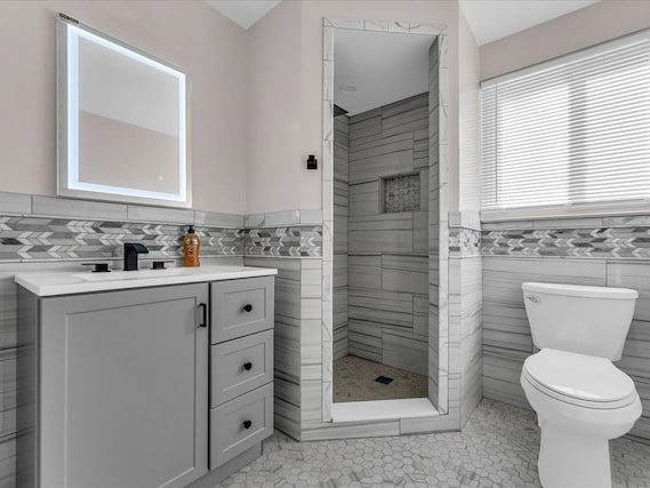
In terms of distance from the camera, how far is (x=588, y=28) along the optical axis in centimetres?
179

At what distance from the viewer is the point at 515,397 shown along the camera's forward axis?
2.01 metres

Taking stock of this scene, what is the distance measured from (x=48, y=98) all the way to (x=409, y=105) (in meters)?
2.25

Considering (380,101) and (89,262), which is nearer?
(89,262)

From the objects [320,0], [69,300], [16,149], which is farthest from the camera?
[320,0]

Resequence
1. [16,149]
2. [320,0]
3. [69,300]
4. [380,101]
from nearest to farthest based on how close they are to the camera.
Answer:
[69,300]
[16,149]
[320,0]
[380,101]

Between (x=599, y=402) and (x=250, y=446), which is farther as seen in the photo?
(x=250, y=446)

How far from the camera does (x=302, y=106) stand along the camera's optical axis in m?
1.75

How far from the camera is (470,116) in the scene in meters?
1.99

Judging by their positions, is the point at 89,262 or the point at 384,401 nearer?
the point at 89,262

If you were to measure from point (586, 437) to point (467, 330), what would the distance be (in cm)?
75

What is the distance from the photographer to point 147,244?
163 centimetres

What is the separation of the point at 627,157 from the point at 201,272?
2.35m

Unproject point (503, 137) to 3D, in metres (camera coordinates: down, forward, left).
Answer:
(-0.73, 2.09, -1.22)

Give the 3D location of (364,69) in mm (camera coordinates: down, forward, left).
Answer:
(-1181, 2107, -275)

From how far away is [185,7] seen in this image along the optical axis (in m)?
1.80

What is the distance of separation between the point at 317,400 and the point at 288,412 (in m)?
0.20

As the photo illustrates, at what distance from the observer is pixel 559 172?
6.19 feet

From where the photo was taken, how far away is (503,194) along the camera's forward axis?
6.85 ft

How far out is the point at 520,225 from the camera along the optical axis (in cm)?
201

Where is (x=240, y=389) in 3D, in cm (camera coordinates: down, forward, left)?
(67, 145, 38)

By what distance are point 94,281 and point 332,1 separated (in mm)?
1798

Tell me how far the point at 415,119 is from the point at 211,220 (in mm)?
1754
